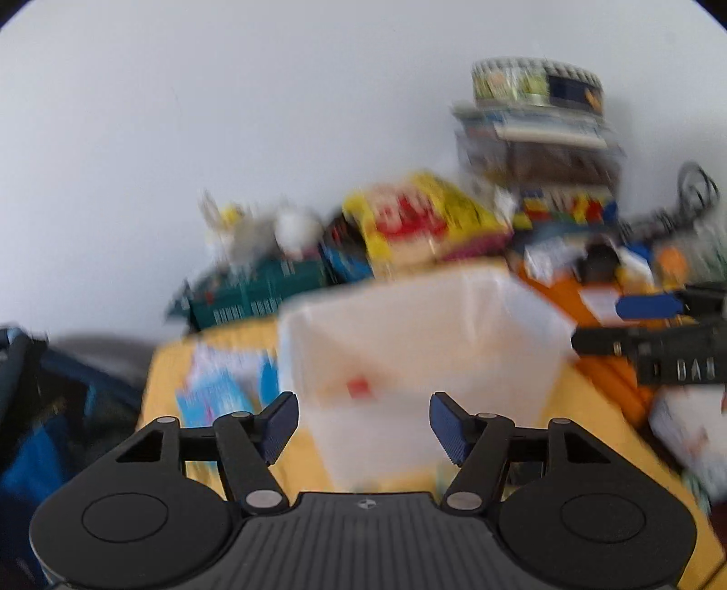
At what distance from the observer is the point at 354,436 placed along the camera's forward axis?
0.266m

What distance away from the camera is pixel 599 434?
0.309 meters

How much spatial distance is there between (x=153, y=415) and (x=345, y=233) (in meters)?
0.463

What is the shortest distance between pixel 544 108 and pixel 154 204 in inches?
30.62

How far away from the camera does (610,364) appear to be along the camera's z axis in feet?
1.156

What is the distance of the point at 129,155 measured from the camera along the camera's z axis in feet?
1.747

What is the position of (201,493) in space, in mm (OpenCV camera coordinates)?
(-33, 35, 58)

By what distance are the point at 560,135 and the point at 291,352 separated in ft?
1.666

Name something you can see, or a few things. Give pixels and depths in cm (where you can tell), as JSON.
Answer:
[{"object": "blue bag", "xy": [27, 454]}, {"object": "white translucent plastic bin", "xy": [514, 317], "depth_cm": 36.9}, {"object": "orange box", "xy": [617, 385], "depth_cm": 34.1}]

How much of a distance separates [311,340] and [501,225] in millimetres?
378

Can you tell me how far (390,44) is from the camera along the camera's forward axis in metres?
0.532

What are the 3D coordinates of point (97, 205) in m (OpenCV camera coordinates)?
(-0.609, -0.270, 0.564)

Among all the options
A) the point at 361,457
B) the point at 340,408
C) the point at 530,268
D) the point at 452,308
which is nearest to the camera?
the point at 340,408

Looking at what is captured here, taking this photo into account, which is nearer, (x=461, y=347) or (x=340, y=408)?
(x=340, y=408)

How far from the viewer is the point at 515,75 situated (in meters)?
0.389

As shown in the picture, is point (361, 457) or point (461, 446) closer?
point (461, 446)

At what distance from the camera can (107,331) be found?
2.409 ft

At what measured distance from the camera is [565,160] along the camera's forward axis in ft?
1.632
